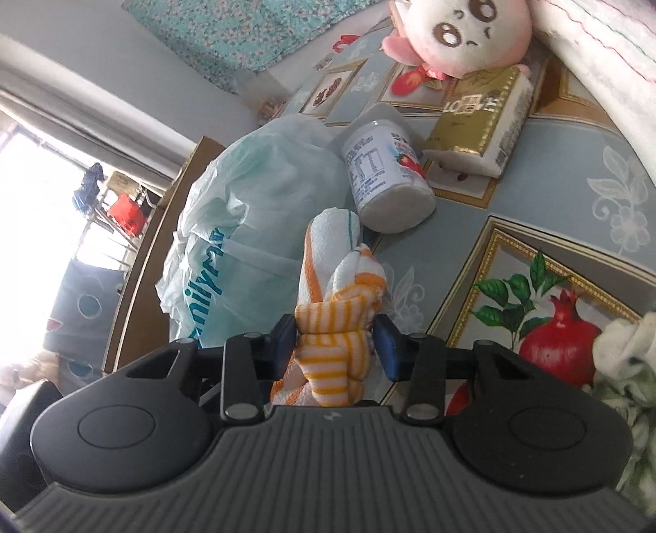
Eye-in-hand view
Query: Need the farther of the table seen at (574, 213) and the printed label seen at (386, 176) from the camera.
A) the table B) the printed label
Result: B
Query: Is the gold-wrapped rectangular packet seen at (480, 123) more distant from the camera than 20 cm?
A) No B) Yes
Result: A
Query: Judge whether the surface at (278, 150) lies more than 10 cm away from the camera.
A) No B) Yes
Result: B
